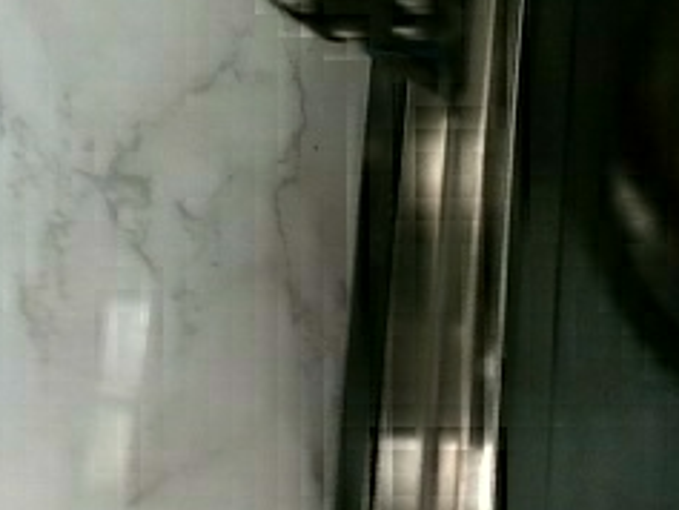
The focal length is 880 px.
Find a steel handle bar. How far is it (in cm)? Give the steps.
Location: (445, 302)
Edges: (391, 286), (505, 292)
Size in pixels = √((505 − 391)² + (292 − 286)²) = 114 px
True size ≈ 3.0 cm
Depth = focal length × true size ÷ size in pixels = 880 × 3.0 ÷ 114 = 23.2 cm
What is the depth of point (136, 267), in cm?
23.1
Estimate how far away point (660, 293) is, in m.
0.25
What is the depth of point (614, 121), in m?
0.25
